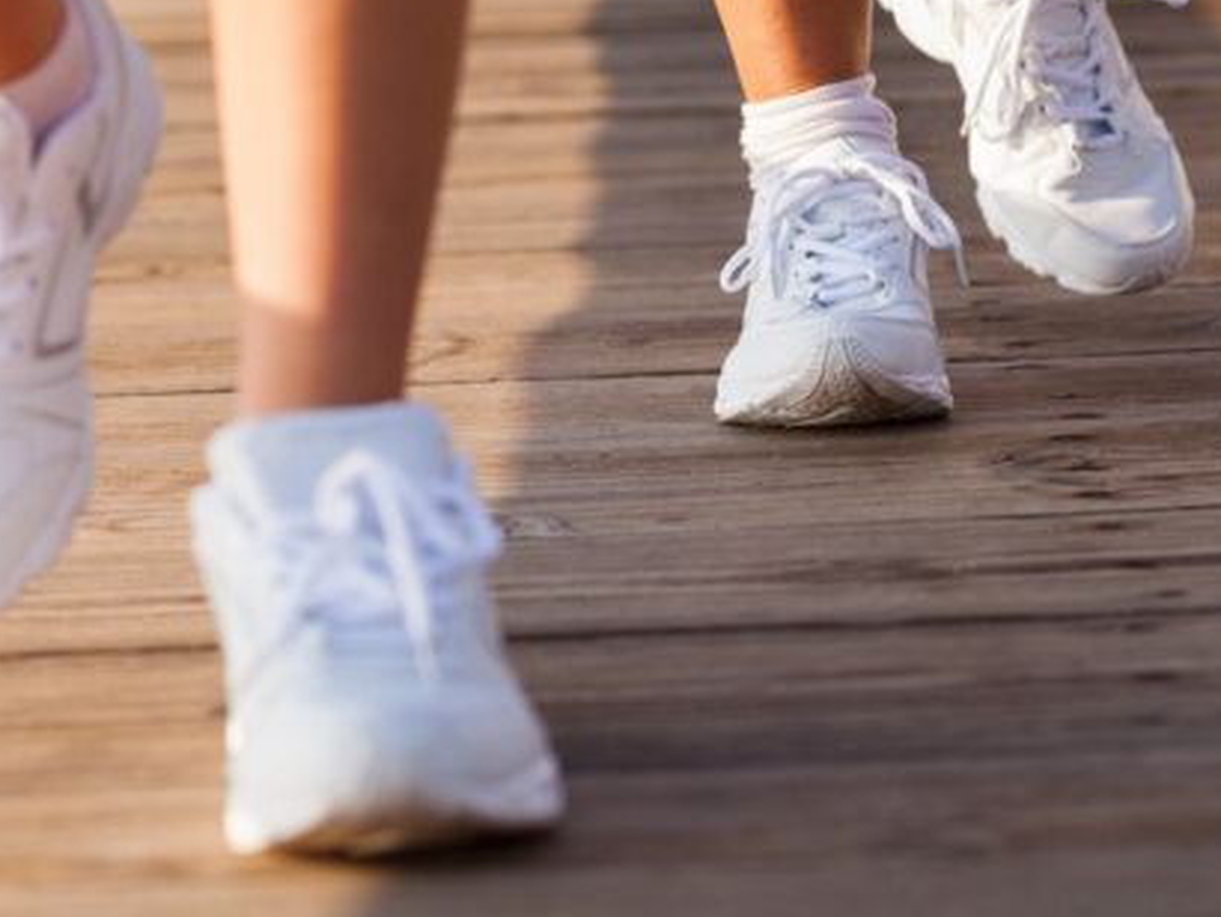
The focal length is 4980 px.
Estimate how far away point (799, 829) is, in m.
1.54
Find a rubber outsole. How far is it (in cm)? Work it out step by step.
Position in the image: (412, 820)
Edge pixels: (230, 844), (564, 802)
Apparent size = √((564 − 230)² + (844 − 802)²) = 337 px
True size ≈ 10.2 cm
Distance from the camera = focal length × true size / apparent size = 4980 × 10.2 / 337 = 150.7 cm
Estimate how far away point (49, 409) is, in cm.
164.7
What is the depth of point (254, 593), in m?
1.54
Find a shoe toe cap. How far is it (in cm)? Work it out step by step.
Position in the image: (388, 763)
Edge pixels: (230, 772), (549, 754)
Apparent size = √((549 − 230)² + (772 − 754)²) = 320 px
True size ≈ 9.7 cm
Distance from the camera = focal length × true size / apparent size = 4980 × 9.7 / 320 = 151.0 cm
